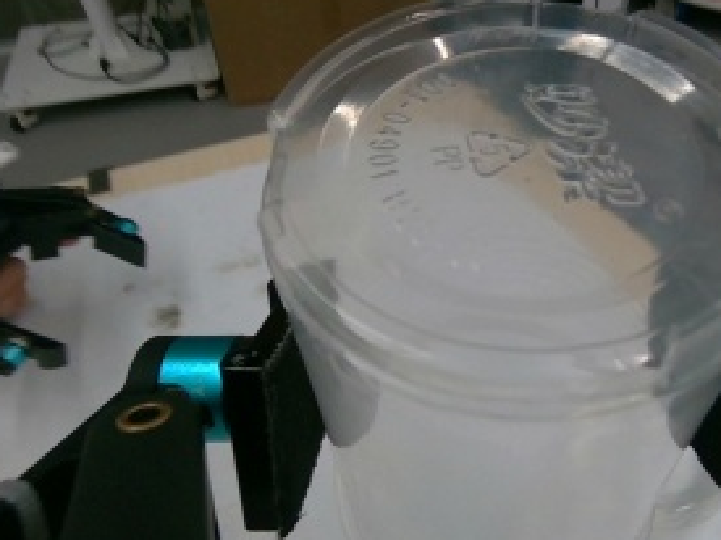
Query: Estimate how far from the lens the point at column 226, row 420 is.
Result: 81 mm
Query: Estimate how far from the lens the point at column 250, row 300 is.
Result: 461 mm
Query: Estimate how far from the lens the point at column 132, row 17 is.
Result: 2370 mm
